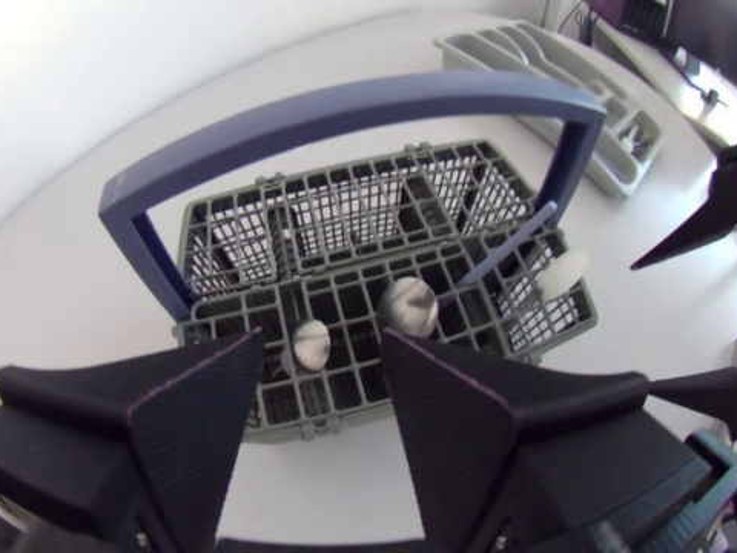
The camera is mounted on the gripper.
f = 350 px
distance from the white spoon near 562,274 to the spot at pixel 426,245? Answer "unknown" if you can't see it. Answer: 0.074 meters
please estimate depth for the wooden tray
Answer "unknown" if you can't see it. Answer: unknown
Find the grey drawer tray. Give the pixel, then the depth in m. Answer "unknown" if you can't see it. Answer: 567,77, 0.471 meters
